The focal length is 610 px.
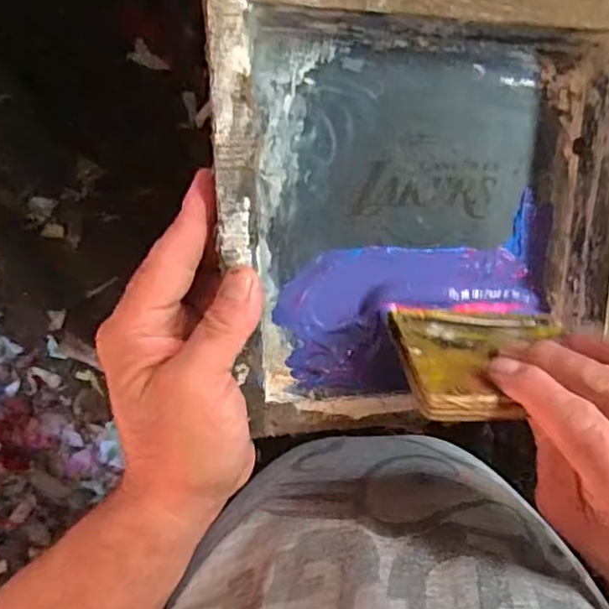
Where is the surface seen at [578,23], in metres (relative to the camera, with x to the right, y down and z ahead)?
(0.140, -0.140, 0.309)

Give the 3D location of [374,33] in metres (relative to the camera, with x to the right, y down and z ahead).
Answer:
(0.041, -0.141, 0.341)

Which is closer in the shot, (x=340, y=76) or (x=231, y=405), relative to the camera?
(x=231, y=405)

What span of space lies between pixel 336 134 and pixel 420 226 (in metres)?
0.069

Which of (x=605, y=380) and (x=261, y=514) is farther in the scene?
(x=261, y=514)

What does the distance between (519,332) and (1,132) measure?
1.395 meters

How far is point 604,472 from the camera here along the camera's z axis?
9.33 inches

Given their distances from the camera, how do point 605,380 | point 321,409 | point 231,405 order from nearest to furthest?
point 605,380 < point 231,405 < point 321,409

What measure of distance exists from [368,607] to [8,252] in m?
1.375

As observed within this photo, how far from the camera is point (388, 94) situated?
1.144ft

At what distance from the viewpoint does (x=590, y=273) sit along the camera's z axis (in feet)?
1.164

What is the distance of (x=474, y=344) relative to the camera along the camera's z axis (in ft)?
1.029

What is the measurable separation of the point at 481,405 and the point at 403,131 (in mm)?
167

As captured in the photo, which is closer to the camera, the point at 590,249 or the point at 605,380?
the point at 605,380

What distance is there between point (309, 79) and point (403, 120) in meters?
0.055

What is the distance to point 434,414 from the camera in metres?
0.270

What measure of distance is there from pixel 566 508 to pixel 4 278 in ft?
4.673

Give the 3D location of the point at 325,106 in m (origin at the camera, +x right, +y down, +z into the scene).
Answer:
(0.016, -0.105, 0.349)

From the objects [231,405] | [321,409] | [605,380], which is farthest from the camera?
[321,409]

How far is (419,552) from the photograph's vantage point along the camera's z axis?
311 millimetres

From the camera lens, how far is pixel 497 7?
12.02 inches

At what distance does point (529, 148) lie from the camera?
1.193ft

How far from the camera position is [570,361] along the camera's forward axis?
266 mm
